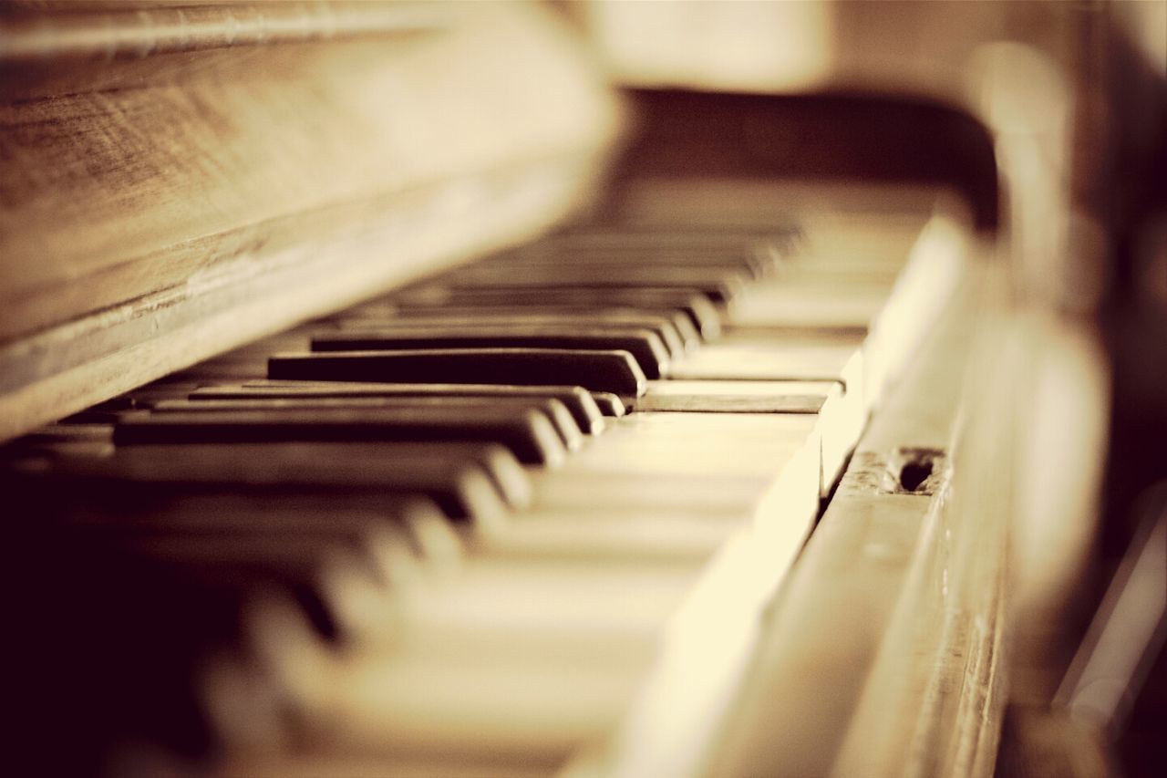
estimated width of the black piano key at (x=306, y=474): 1.0 centimeters
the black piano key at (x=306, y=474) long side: 9.0 centimeters
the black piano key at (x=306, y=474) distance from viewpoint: 33.9 centimeters
